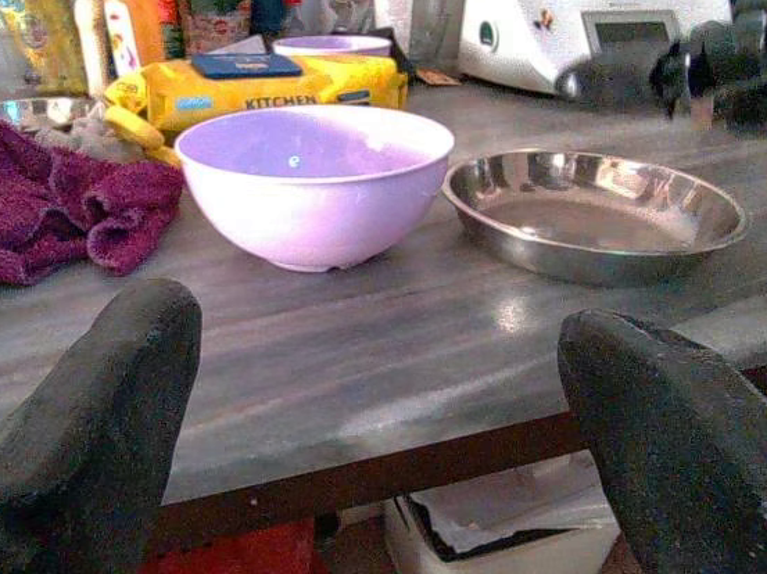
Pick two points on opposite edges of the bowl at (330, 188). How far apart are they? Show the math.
Physical size ≈ 12.1 cm
Edge pixels: (190, 188), (438, 188)
Size in pixels = 438 - 190 = 248 px
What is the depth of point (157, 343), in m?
0.080
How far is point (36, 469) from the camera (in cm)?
5.6
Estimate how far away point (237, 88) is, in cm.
46.6
